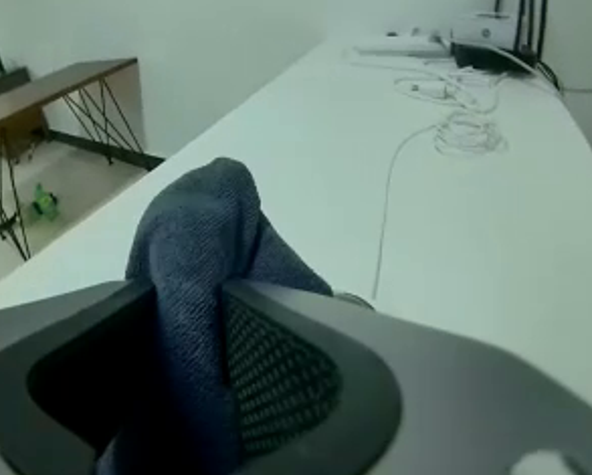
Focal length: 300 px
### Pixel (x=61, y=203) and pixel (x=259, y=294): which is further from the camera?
My answer is pixel (x=61, y=203).

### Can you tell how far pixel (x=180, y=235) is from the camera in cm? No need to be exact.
It's 11 centimetres away.

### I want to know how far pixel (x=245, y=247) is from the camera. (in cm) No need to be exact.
Estimated at 13 centimetres.

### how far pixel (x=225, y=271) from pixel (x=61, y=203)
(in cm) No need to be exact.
I get 187 centimetres.

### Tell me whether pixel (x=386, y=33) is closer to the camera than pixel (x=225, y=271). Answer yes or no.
No.

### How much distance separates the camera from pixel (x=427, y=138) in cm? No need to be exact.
Looks like 43 centimetres.

